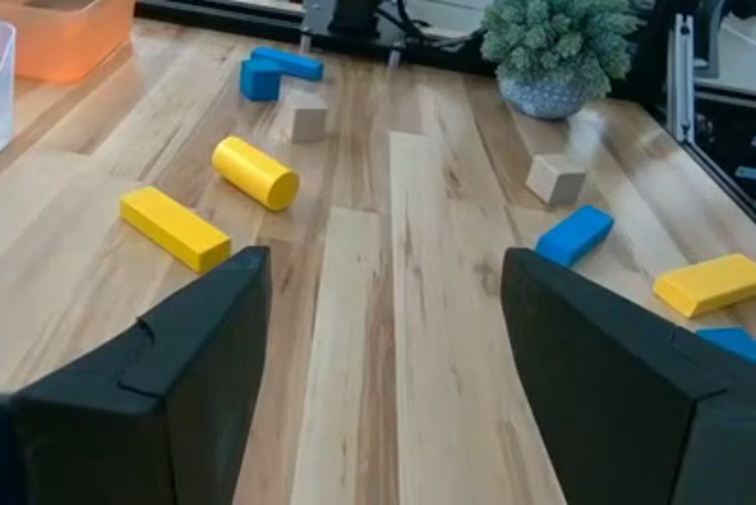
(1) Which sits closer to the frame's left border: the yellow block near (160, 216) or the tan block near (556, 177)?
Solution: the yellow block
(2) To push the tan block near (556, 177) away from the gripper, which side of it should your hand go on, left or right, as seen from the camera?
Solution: left
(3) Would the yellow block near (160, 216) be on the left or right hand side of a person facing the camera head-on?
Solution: right
